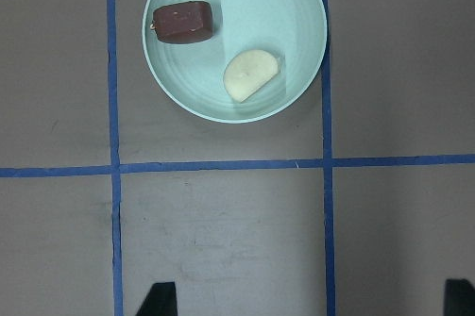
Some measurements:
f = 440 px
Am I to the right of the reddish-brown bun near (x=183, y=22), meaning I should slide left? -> yes
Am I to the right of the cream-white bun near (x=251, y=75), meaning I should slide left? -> yes
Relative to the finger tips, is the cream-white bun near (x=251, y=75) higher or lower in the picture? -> In the picture, the cream-white bun near (x=251, y=75) appears higher than the finger tips.
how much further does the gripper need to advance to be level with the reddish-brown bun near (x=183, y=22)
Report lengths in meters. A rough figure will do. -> 0.31m forward.
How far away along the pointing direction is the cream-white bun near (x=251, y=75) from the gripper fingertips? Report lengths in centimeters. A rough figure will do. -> The cream-white bun near (x=251, y=75) is 34cm ahead.
